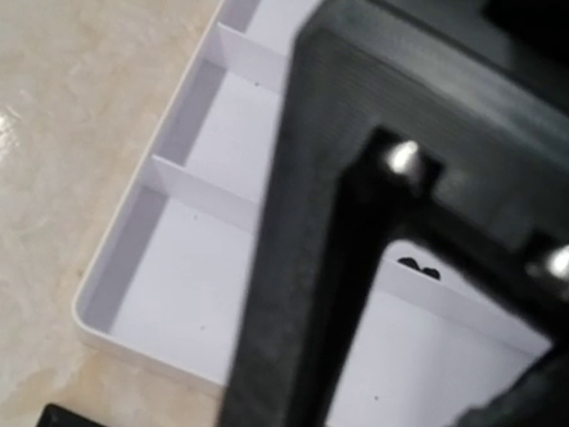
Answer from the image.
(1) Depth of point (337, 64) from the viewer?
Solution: Approx. 7.2 centimetres.
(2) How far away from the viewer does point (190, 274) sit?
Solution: Approx. 29.4 centimetres.
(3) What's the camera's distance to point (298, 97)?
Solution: Approx. 7.5 centimetres.
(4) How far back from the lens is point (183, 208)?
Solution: Approx. 30.4 centimetres.
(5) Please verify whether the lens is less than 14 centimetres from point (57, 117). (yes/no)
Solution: No.
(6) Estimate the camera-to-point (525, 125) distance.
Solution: Approx. 6.3 centimetres.
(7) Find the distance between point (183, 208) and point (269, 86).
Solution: Approx. 8.4 centimetres.
